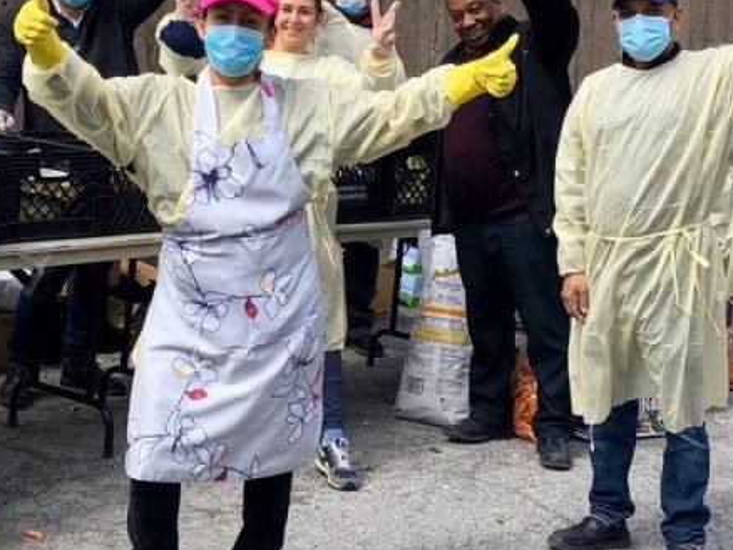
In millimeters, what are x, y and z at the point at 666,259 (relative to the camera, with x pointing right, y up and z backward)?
(918, 47, -5400)

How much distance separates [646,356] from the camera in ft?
17.8

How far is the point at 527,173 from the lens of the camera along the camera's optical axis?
6789 mm

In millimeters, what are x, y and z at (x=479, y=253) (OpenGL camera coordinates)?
(447, 87, -6951)

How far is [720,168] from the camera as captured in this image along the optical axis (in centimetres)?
547

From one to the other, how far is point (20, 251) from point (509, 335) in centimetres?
211

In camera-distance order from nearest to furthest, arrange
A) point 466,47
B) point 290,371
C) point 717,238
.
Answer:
point 290,371
point 717,238
point 466,47

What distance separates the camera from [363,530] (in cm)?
589

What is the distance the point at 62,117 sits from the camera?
4.56 metres

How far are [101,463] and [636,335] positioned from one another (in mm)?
2192

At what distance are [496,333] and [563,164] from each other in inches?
61.9

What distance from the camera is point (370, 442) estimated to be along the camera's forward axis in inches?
276

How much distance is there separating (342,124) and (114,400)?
118 inches

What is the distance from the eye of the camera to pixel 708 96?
5.37 meters

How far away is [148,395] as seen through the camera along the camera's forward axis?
15.2 feet

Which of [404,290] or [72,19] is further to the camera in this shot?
[404,290]

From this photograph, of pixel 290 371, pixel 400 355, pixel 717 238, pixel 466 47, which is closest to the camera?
pixel 290 371

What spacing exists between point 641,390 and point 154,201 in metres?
1.74

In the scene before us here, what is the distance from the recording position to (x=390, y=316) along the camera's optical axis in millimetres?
8595

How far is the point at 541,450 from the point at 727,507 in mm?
803

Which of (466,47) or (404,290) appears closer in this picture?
(466,47)

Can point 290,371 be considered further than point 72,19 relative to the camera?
No

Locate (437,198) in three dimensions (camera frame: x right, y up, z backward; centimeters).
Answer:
(29, 31, -712)
